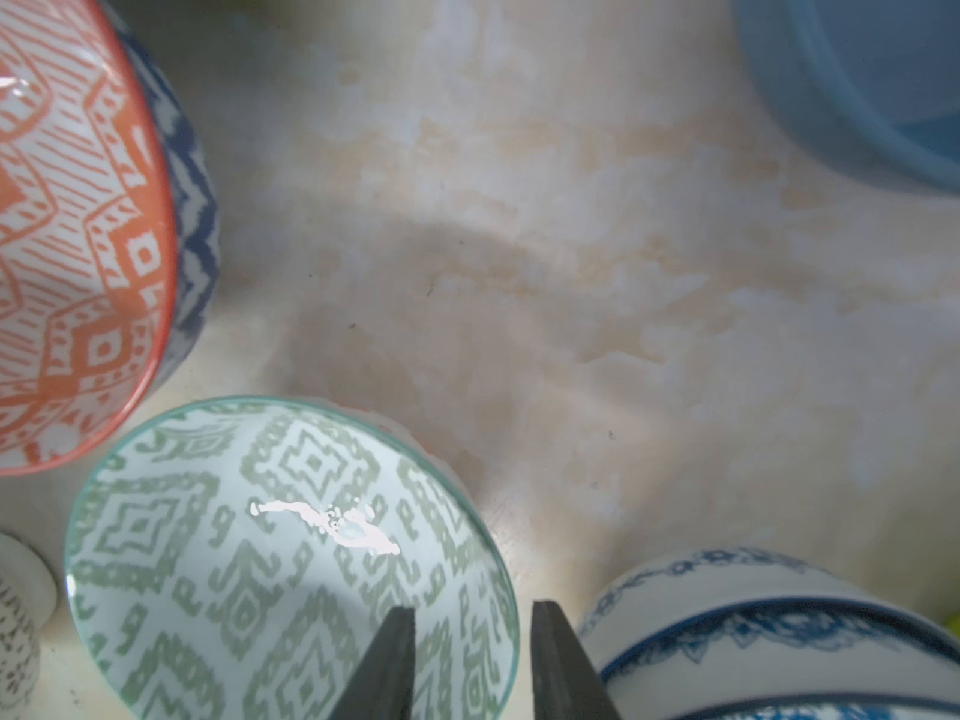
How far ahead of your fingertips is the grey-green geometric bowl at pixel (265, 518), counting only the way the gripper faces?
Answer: 3.2 centimeters
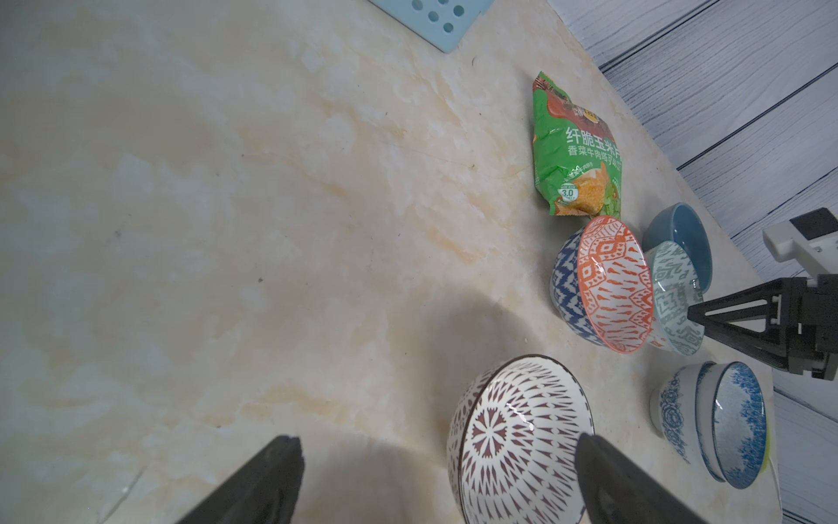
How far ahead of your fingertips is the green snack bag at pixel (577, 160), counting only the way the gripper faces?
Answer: 23.9 centimeters
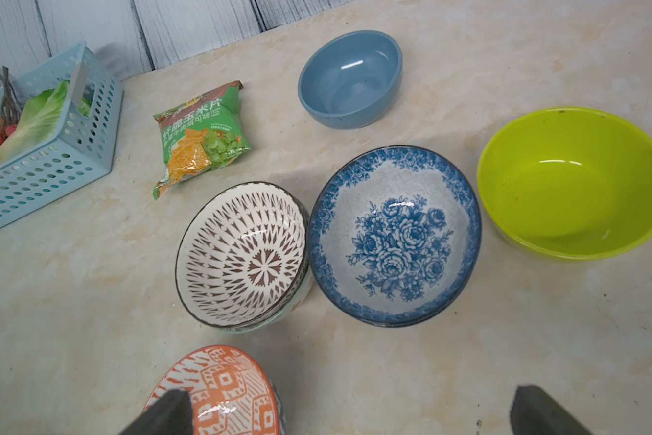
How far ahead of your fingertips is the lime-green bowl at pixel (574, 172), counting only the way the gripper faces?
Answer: 17.9 centimeters
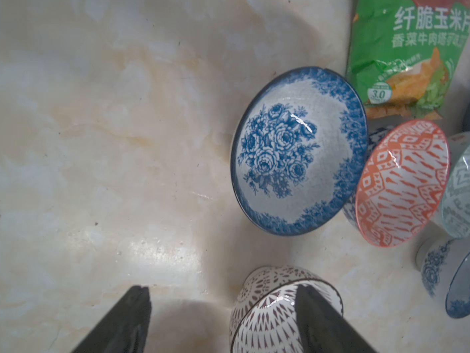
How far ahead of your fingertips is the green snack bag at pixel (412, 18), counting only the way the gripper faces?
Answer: 15.3 centimeters
